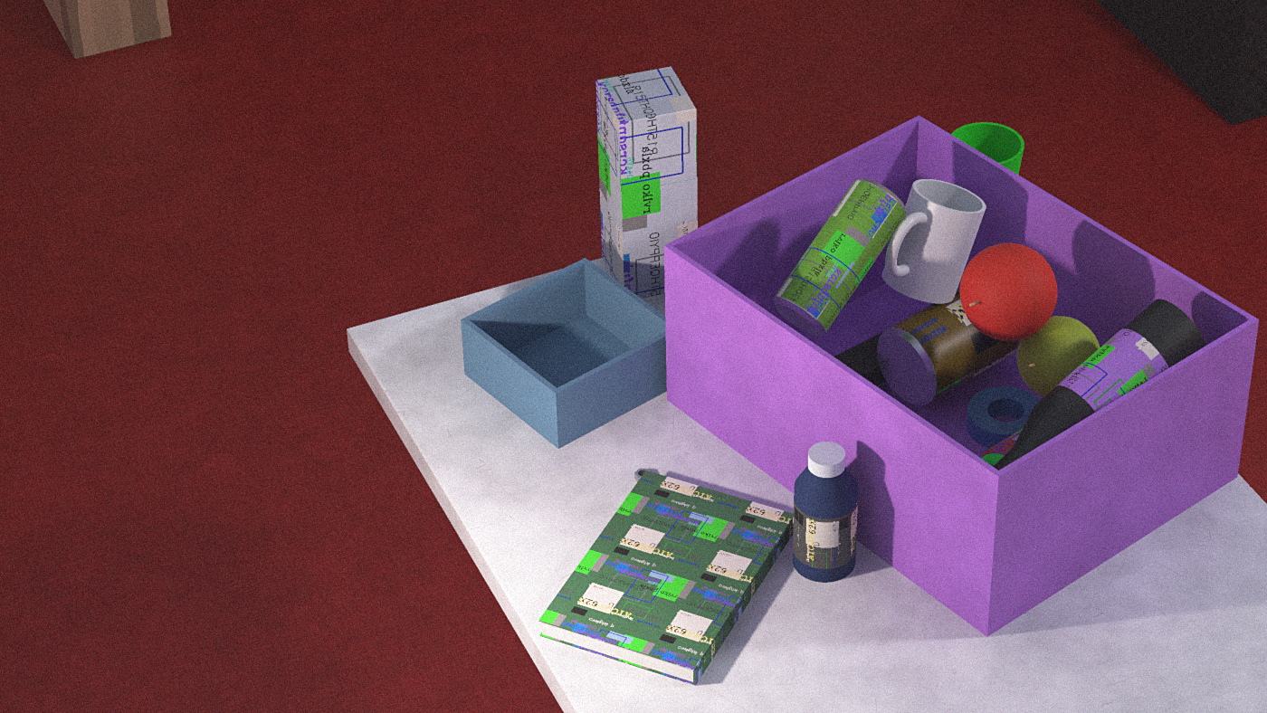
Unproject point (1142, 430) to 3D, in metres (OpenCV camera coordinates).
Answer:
(0.410, 0.059, 2.403)

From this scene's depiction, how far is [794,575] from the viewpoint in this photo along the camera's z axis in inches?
96.91

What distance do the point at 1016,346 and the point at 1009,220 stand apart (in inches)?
4.39

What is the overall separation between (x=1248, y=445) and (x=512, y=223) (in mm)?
1043

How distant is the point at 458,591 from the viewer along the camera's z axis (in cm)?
348.4

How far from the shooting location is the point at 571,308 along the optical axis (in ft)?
8.929

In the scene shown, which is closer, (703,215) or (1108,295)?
(1108,295)

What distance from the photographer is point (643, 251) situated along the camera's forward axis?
8.952ft

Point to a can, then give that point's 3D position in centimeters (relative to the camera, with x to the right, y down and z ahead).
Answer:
(840,256), at (17.5, -8.5, 252.2)

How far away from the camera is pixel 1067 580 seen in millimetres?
2440

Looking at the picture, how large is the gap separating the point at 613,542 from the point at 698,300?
0.222 meters

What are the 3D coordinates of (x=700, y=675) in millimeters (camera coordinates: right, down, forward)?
(54, 253, 2369)

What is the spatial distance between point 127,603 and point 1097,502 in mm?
1452

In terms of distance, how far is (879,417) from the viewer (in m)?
2.389

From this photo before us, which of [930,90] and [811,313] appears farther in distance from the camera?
[930,90]

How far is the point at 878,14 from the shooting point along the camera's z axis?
445.6 centimetres

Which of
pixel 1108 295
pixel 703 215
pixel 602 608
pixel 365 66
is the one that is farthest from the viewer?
pixel 365 66

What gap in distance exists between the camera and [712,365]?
2.558 m

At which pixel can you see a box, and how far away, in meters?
[645, 174], 2.676 meters
